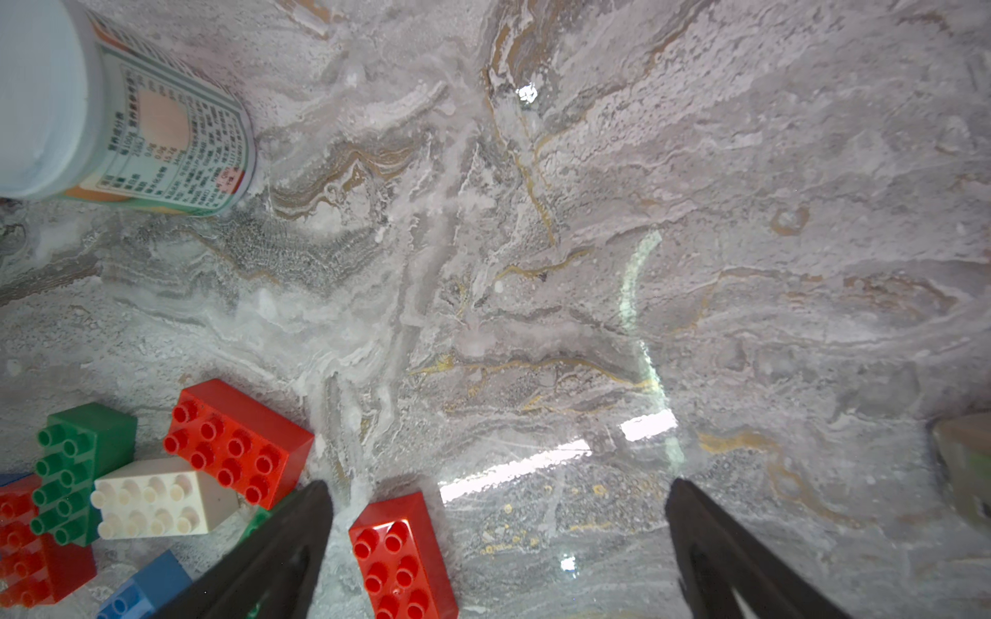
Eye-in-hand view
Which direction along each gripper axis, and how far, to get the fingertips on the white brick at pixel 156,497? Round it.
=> It's 17 centimeters left, 7 centimeters down and 5 centimeters forward.
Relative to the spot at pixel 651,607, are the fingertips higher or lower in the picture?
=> The fingertips are higher in the picture.
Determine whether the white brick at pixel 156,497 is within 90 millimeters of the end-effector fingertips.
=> no
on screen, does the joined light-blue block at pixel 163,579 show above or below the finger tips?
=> In the image, the joined light-blue block at pixel 163,579 is below the finger tips.
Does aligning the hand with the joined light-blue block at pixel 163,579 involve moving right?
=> no
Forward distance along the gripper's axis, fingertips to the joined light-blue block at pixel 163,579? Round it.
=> Around 5 centimeters forward.
